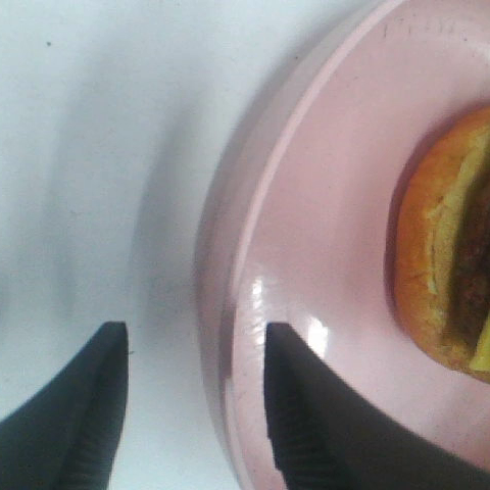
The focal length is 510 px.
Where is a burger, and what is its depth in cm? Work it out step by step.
Position in the image: (458, 246)
Endpoints: (458, 121), (458, 371)
Span in the image = 371 - 121 = 250 px
Physical span ~ 8.6 cm
Distance from the camera = focal length * physical span / span in the image = 510 * 8.6 / 250 = 17.5 cm
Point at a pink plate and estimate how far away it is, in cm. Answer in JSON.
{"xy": [331, 204], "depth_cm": 17.6}
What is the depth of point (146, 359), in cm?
15.4
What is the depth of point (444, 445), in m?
0.22
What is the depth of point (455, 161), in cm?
17.0
